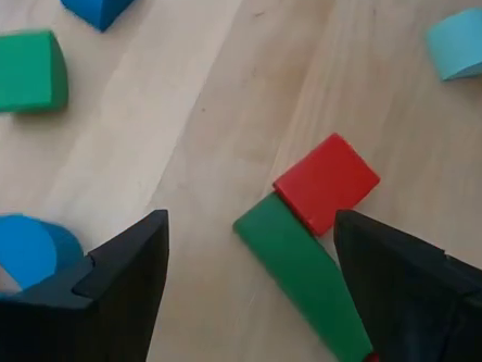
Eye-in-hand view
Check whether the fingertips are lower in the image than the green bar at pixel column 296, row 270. no
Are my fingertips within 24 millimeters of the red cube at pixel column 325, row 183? no
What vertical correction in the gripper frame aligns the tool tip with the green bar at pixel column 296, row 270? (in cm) down: 3.4 centimeters
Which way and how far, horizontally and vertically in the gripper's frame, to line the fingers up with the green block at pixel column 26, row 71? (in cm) left: 9.7 centimeters, up: 4.3 centimeters
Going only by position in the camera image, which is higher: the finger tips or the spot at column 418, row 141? the spot at column 418, row 141
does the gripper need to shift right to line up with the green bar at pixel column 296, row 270 yes
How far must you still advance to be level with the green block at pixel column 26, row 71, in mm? around 68 millimeters
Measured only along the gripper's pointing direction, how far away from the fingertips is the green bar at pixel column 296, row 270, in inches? around 1.1 inches
